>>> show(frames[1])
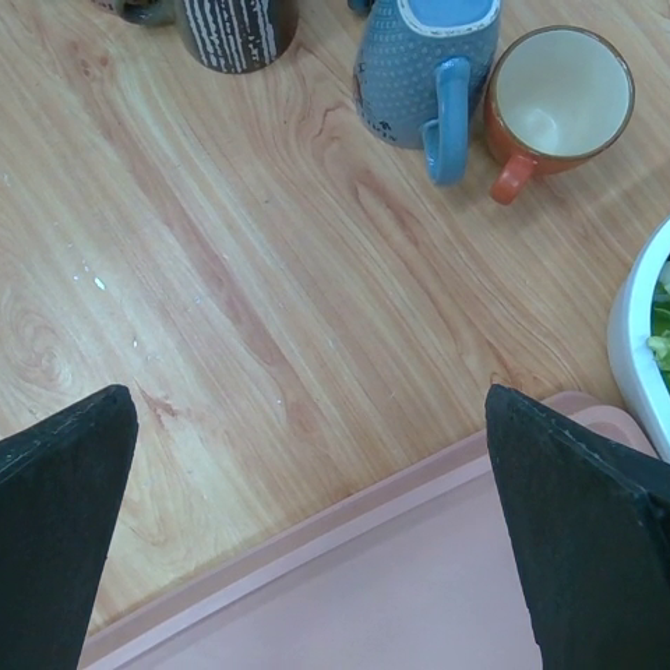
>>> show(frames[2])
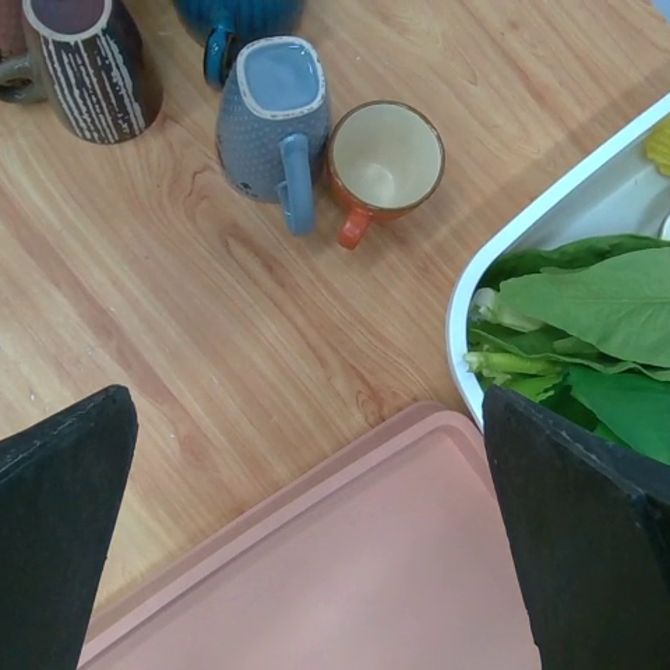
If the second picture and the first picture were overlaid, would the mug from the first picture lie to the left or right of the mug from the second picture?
Right.
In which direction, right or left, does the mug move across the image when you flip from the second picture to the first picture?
Right.
